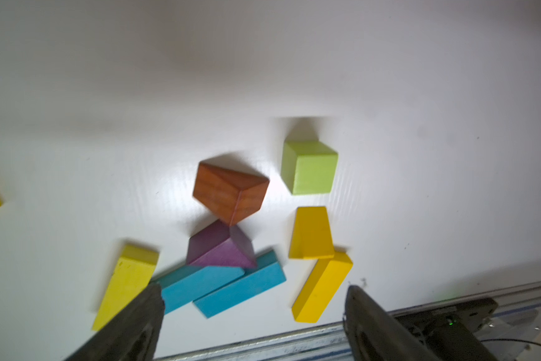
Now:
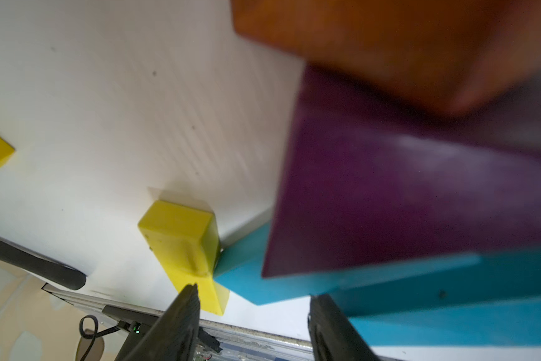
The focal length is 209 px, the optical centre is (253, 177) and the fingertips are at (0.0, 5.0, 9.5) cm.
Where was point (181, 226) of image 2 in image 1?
[144, 258]
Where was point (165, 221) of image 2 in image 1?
[135, 255]
